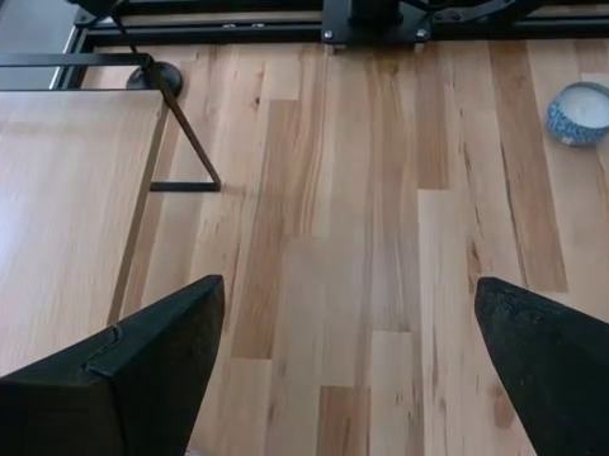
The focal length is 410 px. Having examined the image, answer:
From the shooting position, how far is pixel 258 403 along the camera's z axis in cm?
35.5

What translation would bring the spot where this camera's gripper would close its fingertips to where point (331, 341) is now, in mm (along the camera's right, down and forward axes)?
(12, 82, 260)

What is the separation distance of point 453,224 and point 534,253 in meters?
0.079

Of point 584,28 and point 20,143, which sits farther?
point 584,28

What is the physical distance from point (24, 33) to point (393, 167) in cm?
192.4

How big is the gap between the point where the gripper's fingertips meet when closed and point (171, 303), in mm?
46

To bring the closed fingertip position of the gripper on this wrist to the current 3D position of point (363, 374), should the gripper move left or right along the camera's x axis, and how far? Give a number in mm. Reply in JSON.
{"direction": "right", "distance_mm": 39}

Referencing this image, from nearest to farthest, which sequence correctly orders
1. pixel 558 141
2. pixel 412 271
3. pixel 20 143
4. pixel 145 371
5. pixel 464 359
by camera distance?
pixel 145 371, pixel 20 143, pixel 464 359, pixel 412 271, pixel 558 141

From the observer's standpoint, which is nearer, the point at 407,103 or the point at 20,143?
the point at 20,143

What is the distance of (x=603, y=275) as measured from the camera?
366 millimetres

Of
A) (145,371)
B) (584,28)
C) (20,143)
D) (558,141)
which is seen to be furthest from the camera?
(584,28)

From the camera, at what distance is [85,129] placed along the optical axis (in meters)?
0.302

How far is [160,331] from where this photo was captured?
0.245 ft

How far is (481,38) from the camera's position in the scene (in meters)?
0.484

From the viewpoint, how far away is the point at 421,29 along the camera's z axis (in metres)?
0.467

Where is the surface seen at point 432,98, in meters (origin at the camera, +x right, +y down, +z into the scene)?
(0.144, -0.146, 0.460)

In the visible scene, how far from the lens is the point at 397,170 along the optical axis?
42.9cm

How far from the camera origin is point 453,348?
1.166 feet

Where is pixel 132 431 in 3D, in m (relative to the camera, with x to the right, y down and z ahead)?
(-0.027, 0.032, 0.065)

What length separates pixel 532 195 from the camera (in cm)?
40.3

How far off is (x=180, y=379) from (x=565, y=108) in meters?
0.454

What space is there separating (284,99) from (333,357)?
0.293 metres

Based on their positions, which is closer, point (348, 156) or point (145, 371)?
point (145, 371)

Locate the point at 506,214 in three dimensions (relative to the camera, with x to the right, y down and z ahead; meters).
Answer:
(0.199, -0.013, 0.398)

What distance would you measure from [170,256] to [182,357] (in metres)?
0.353

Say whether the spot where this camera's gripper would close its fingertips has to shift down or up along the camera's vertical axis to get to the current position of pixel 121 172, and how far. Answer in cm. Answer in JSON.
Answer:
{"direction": "up", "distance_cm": 5.8}

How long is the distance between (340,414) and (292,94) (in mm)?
345
